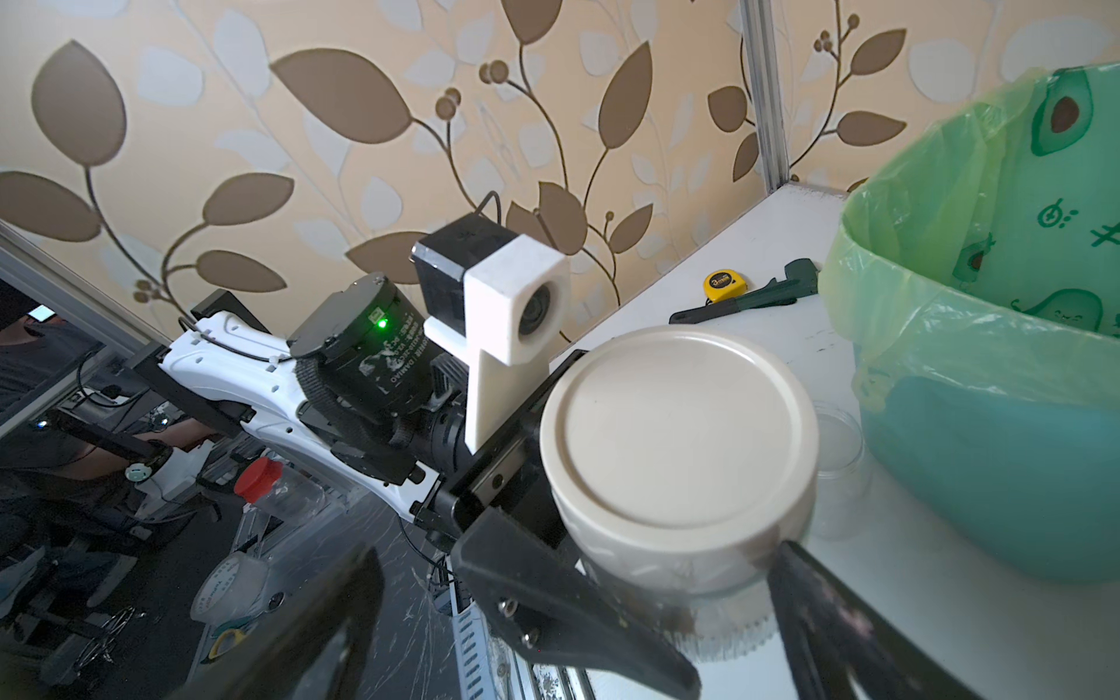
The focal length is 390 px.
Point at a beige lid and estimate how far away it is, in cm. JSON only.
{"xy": [678, 426], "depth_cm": 11.9}
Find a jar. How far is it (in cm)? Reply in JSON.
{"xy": [285, 492], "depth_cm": 66.0}
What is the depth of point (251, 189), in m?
0.53
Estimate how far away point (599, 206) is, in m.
0.72
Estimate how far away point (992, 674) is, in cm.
28.0
